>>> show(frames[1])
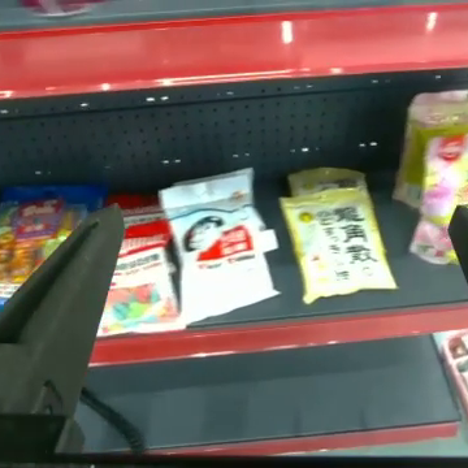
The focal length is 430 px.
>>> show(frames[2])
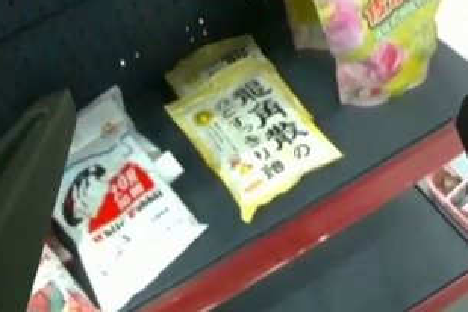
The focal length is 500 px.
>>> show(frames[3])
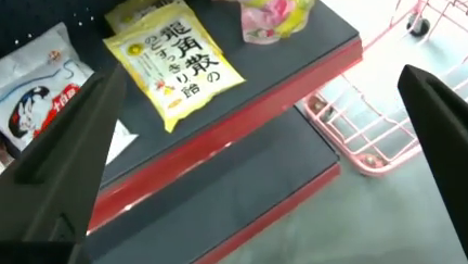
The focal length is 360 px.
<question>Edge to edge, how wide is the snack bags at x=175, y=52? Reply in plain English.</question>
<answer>About 131 mm across.</answer>
